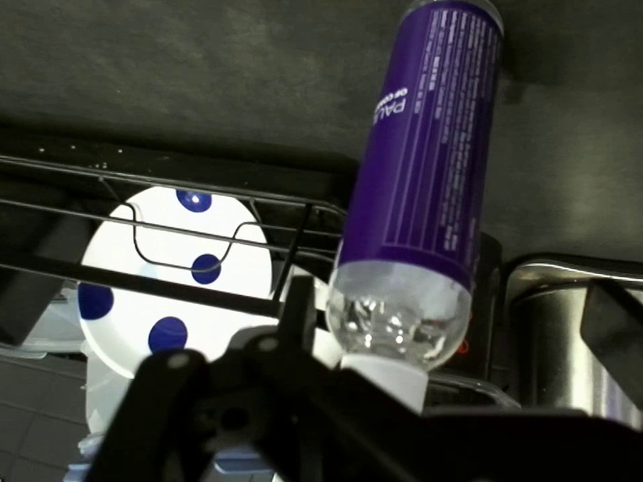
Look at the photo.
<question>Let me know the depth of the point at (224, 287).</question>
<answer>354mm, roughly.</answer>
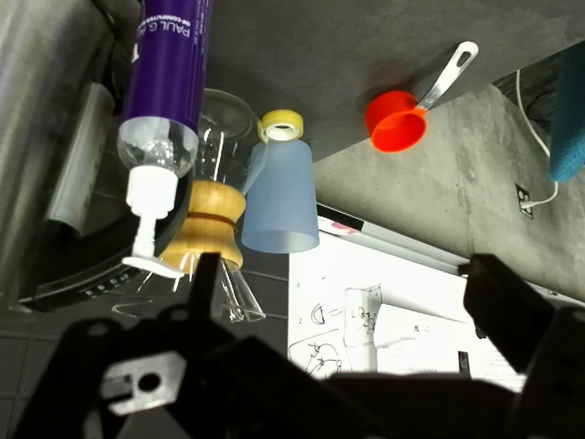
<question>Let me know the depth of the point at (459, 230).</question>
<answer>1258mm, roughly.</answer>
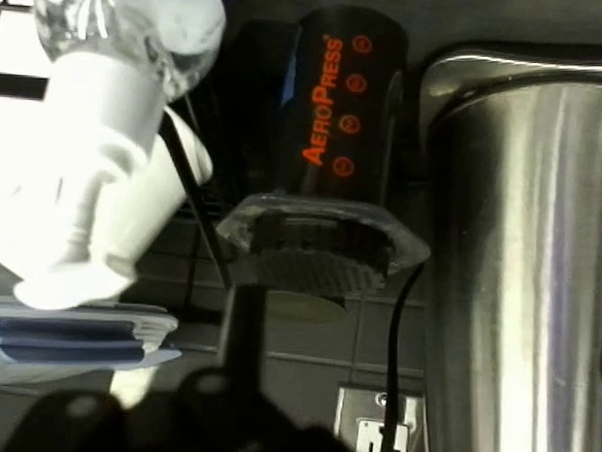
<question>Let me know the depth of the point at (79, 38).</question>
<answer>178mm, roughly.</answer>
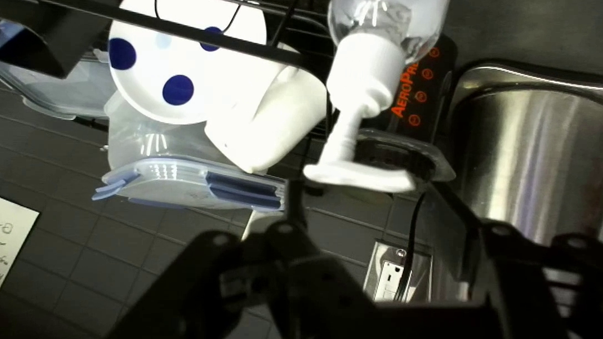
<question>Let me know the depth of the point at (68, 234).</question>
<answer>601mm, roughly.</answer>
